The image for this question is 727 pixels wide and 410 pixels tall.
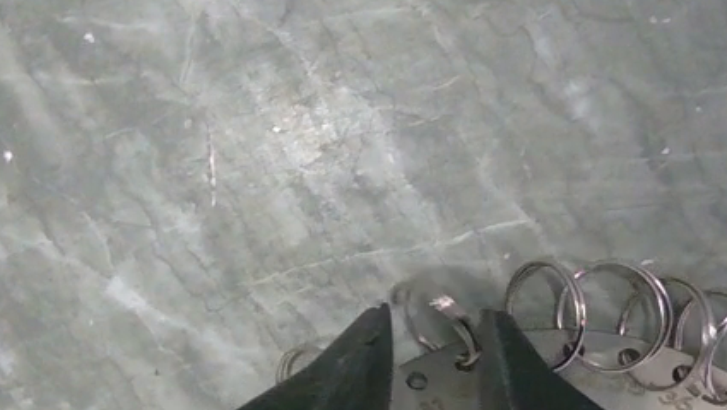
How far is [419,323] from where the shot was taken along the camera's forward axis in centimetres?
16.2

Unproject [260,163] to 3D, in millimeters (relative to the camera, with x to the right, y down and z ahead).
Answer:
(-22, -9, 167)

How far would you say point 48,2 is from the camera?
0.577 feet

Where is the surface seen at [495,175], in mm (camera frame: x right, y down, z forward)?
(28, -6, 152)

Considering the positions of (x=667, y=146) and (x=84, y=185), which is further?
(x=84, y=185)

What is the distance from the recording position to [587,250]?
149 mm

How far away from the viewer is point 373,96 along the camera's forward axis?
15.7cm

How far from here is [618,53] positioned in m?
0.141

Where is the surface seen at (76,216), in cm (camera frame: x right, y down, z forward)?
(-6.6, 0.3, 18.3)

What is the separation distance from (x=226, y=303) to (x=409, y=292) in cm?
4.3

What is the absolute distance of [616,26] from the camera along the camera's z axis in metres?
0.141

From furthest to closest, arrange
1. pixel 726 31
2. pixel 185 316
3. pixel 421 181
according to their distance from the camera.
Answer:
pixel 185 316
pixel 421 181
pixel 726 31

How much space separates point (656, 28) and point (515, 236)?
5.0cm

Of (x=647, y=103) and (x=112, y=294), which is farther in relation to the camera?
(x=112, y=294)

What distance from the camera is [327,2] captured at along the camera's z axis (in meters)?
0.157

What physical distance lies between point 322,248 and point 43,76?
0.246ft

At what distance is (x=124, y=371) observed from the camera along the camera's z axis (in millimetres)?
186

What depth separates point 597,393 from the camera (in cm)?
15.3

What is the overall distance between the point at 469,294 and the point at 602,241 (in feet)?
0.100

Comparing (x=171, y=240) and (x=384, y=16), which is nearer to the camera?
(x=384, y=16)

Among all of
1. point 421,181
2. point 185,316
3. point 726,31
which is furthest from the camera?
point 185,316

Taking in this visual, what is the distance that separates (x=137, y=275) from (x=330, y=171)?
0.178ft
